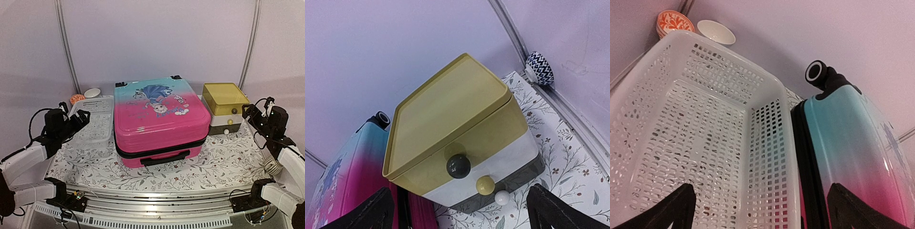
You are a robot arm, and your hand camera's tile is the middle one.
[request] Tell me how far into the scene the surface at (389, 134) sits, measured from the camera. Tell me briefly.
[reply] Approximately 27.2 cm.
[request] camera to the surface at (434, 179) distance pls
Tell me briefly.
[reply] Maybe 20.7 cm.
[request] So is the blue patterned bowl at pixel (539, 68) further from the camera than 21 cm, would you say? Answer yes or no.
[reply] Yes
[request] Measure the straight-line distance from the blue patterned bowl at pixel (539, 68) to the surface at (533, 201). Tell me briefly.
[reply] approx 41.4 cm
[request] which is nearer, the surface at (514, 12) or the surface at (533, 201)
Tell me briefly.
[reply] Closer: the surface at (533, 201)
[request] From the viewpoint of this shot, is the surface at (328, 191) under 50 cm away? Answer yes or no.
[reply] Yes
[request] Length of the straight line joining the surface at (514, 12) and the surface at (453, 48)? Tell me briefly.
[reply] Approximately 22.2 cm.
